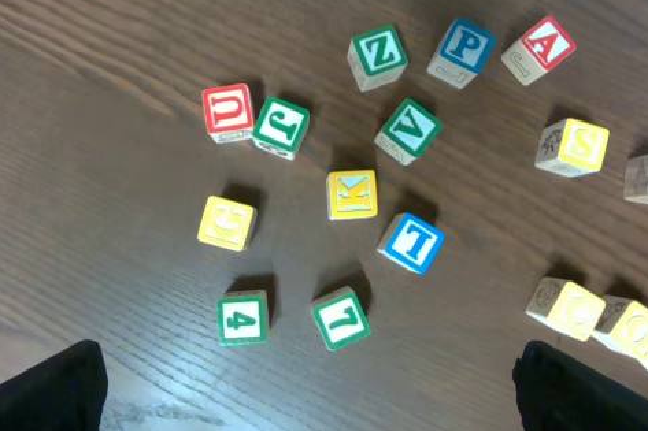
Width of the yellow block at (x=229, y=216) please. Answer: 31 mm.
